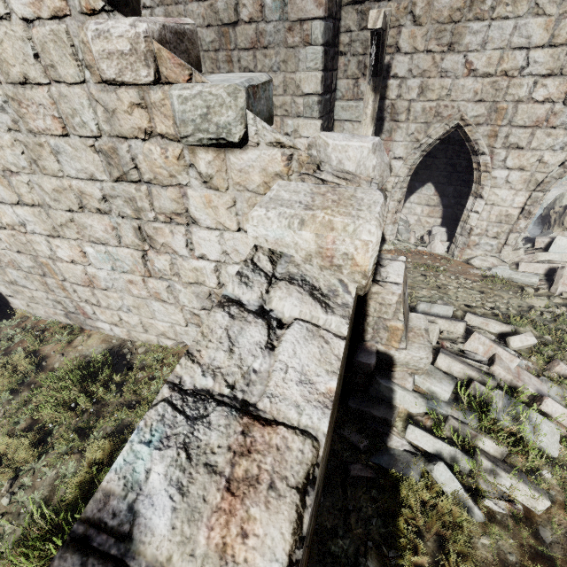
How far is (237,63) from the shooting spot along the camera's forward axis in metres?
6.44

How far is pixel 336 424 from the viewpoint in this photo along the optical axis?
3.87m

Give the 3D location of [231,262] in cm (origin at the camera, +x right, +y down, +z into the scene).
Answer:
(-66, -27, 361)

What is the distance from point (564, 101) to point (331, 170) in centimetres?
605

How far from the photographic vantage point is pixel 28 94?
301 cm

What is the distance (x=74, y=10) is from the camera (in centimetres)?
241

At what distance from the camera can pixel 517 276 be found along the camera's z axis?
6.35 metres

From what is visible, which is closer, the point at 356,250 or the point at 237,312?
the point at 237,312

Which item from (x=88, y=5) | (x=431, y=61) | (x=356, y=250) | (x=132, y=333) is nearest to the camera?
(x=356, y=250)

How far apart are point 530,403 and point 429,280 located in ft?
10.4

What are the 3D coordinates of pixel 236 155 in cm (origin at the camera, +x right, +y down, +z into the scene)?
(-46, -124, 275)

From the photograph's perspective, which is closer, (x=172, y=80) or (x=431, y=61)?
(x=172, y=80)

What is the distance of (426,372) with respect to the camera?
3.91 meters

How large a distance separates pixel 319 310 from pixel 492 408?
316 centimetres

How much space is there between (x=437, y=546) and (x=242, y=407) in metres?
3.23

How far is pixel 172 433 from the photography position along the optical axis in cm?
98

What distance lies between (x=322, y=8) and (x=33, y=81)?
497 cm

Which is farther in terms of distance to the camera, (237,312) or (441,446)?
(441,446)

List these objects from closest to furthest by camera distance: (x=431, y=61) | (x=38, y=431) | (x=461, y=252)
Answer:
(x=38, y=431)
(x=431, y=61)
(x=461, y=252)

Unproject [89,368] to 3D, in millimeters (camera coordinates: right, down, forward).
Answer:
(-3266, 1421, 4762)

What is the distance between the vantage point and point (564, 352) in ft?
14.6

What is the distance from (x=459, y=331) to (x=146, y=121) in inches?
202

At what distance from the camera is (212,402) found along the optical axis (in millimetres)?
1062
